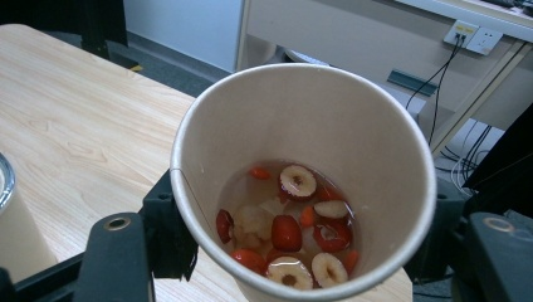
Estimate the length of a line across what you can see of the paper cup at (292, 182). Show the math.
Physical size ≈ 6.7 cm
Endpoints: (172, 182), (434, 182)
Apparent size = 434 - 172 = 262 px
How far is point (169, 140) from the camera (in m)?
0.387
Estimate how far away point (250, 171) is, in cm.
13.3
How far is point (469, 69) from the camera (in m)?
1.154
